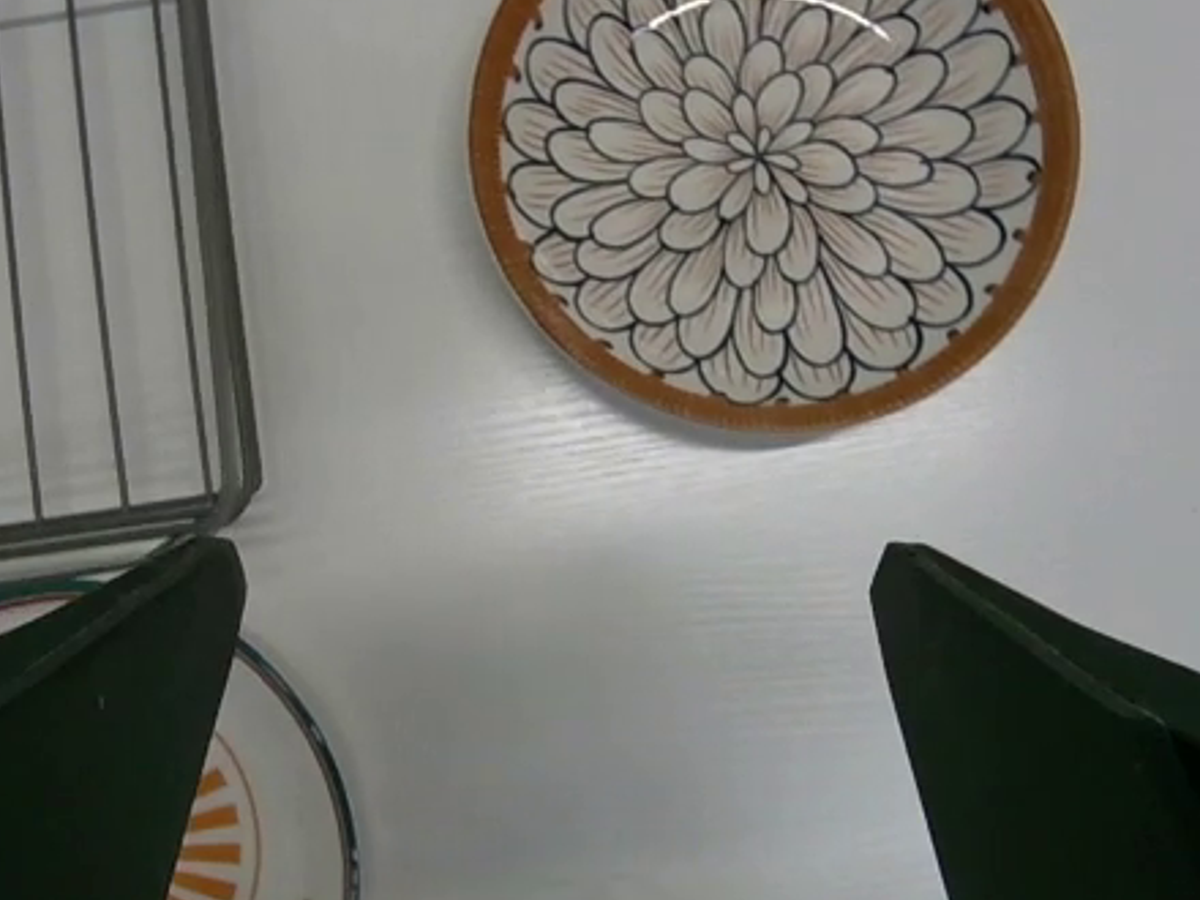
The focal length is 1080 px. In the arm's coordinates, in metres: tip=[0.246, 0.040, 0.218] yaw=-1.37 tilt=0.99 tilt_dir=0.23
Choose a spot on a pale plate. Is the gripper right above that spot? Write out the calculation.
Pale plate: pixel (778, 113)
Going straight down, the gripper lands at: (587, 552)
Gap right in the image ~ 0.072 m
Gap up in the image ~ 0.157 m
Image right, in the arm's axes = (cos(yaw), sin(yaw)) = (cos(-1.37), sin(-1.37)) = (0.199, -0.980)
Image up, in the arm's axes = (-sin(yaw), cos(yaw)) = (0.980, 0.199)
Move = gap right * image right + gap up * image up = 0.072 * (0.199, -0.980) + 0.157 * (0.980, 0.199) = (0.168, -0.039) m
Goal = tip + move = (0.246, 0.040) + (0.168, -0.039) = (0.414, 0.001) m
Distance to move = sqrt(0.168**2 + (-0.039)**2) = 0.172 m
Lined up (within 0.02 m)? 0.172 >= 0.02, so no
